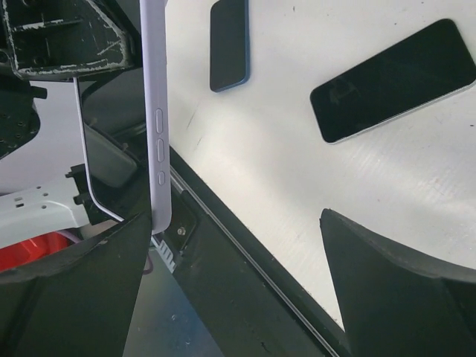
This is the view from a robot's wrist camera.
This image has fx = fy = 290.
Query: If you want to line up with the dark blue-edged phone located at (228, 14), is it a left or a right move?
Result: Left.
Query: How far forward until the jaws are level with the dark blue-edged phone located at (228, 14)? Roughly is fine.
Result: 15in.
